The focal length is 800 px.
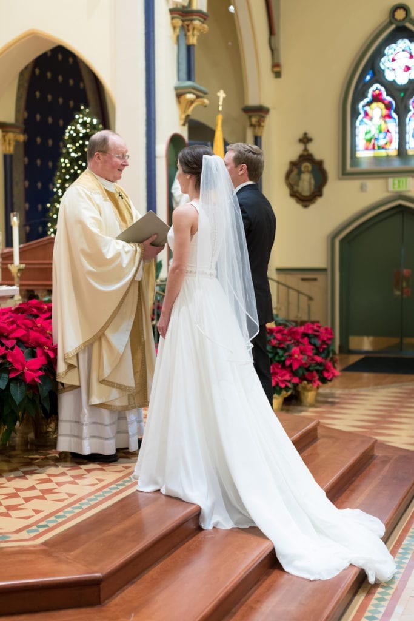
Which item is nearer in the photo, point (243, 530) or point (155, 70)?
point (243, 530)

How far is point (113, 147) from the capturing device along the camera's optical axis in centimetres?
462

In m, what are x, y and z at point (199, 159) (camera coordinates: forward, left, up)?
(3.86, 0.04, 0.73)

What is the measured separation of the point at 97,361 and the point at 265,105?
911 centimetres

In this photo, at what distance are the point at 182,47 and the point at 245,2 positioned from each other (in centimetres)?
380

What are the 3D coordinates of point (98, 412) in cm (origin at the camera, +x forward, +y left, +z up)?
(462, 63, -59)

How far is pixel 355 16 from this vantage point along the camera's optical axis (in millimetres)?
12656

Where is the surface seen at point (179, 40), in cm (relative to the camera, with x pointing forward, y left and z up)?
(865, 30, 294)

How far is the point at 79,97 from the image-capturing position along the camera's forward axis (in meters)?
12.6

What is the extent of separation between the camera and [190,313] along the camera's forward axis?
394cm

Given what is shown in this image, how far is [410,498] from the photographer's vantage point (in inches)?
200

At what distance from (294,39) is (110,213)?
935 cm

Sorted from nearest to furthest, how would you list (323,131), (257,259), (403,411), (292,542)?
(292,542) < (257,259) < (403,411) < (323,131)

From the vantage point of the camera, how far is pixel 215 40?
13.3 m

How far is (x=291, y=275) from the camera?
1328cm

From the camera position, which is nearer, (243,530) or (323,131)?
(243,530)

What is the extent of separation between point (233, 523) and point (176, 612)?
892mm

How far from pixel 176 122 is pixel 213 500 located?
19.0 ft

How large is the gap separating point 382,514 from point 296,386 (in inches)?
133

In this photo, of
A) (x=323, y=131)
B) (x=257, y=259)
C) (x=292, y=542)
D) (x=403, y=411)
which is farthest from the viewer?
(x=323, y=131)

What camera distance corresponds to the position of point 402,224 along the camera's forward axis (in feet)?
41.9

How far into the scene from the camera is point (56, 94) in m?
12.3
